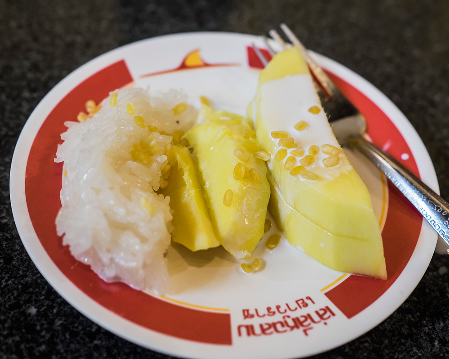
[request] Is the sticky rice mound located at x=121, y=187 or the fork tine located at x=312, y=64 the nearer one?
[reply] The sticky rice mound is closer.
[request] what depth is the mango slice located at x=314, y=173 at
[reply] Approximately 7.1 inches.
